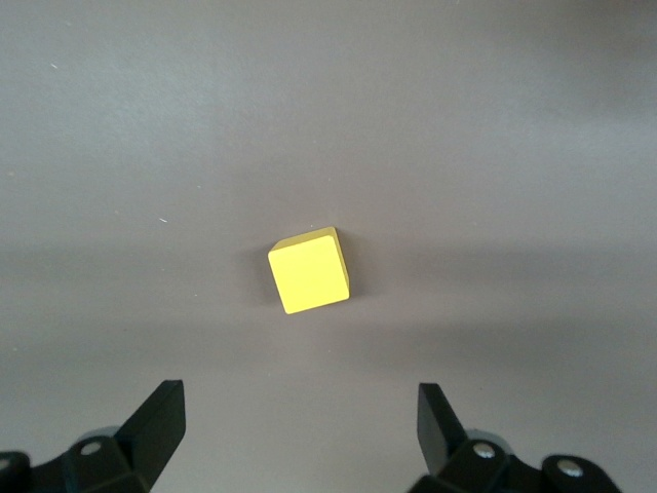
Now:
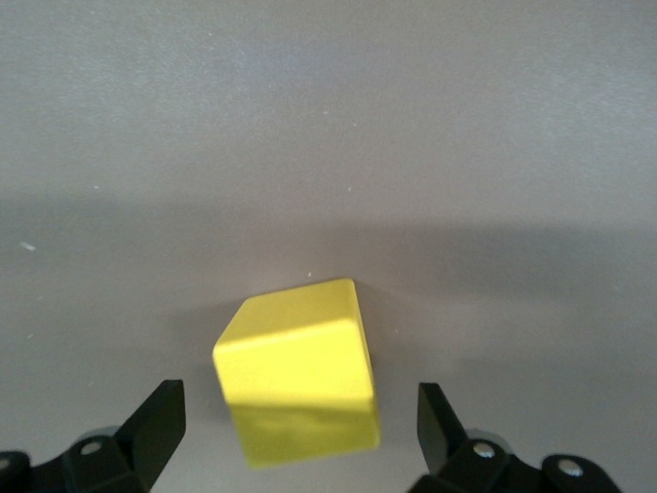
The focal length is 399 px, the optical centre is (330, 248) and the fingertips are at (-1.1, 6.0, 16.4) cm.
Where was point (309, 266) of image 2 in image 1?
[311, 221]
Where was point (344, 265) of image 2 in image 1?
[329, 219]
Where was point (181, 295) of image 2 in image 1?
[244, 241]
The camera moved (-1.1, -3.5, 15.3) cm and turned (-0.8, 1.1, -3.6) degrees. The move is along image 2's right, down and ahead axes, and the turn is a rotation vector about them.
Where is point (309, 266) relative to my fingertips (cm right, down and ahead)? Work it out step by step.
Match in image 1: (311, 221)
Lens distortion: small
With the camera's turn undone = (311, 221) rotated by (0.8, -1.1, 3.6) degrees = (305, 214)
Shift in y = 214 − 266 = -52 px
Pixels from centre = 214 − 248 = -34 px
Depth = (focal length × move down − pixels from centre × move ahead) ÷ shift = (399 × (-3.5) − (-34) × 15.3) ÷ (-52) = (-1396.5 − (-520.2)) ÷ (-52) = -876.3 ÷ (-52) = 16.9 cm
Right of the camera = (x − centre x) × depth ÷ focal length = (309 − 330) × 16.9 ÷ 399 = -0.9 cm
Down from the camera = (y − centre y) × depth ÷ focal length = (266 − 248) × 16.9 ÷ 399 = 0.8 cm
Offset = (right, down, depth) − fingertips = (-0.9, 0.8, 16.9) − (-1.1, 6.0, 16.4) = (0.2, -5.2, 0.5) cm
Between the fingers? no
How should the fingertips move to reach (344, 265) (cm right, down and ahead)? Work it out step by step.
Match in image 1: (329, 219)
Lens distortion: small
With the camera's turn undone = (329, 219) rotated by (0.8, -1.1, 3.6) degrees = (323, 213)
Shift in y = 213 − 265 = -52 px
Pixels from centre = 213 − 248 = -35 px
Depth = (focal length × move down − pixels from centre × move ahead) ÷ shift = (399 × (-3.5) − (-35) × 15.3) ÷ (-52) = (-1396.5 − (-535.5)) ÷ (-52) = -861 ÷ (-52) = 16.6 cm
Right of the camera = (x − centre x) × depth ÷ focal length = (344 − 330) × 16.6 ÷ 399 = 0.6 cm
Down from the camera = (y − centre y) × depth ÷ focal length = (265 − 248) × 16.6 ÷ 399 = 0.7 cm
Offset = (right, down, depth) − fingertips = (0.6, 0.7, 16.6) − (-1.1, 6.0, 16.4) = (1.7, -5.3, 0.2) cm
Between the fingers? no
